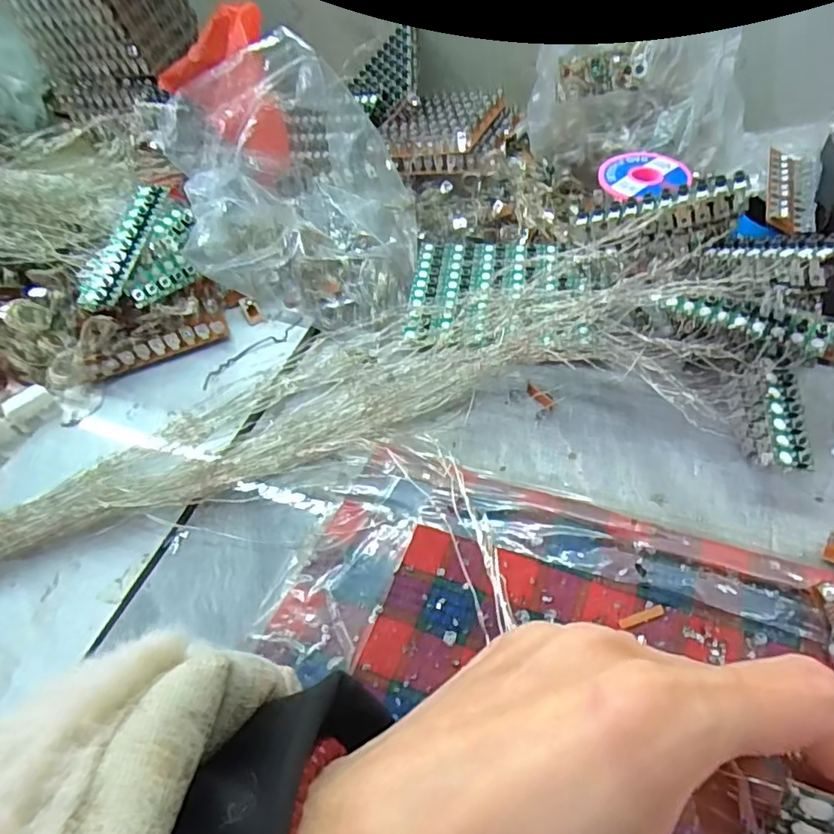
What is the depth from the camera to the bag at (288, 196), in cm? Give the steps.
Edges: (207, 73), (363, 323)
Physical size across the view ≈ 19.5 cm
Apparent size = √((363 - 207)² + (323 - 73)²) = 295 px
Focal length ≈ 580 px
Distance = focal length × physical size / apparent size = 580 × 19.5 / 295 = 38.3 cm
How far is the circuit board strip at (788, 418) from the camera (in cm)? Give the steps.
Edges: (777, 368), (794, 469)
Physical size across the view ≈ 5.2 cm
Apparent size = √((794 - 777)² + (469 - 368)²) = 102 px
Distance = focal length × physical size / apparent size = 580 × 5.2 / 102 = 29.6 cm
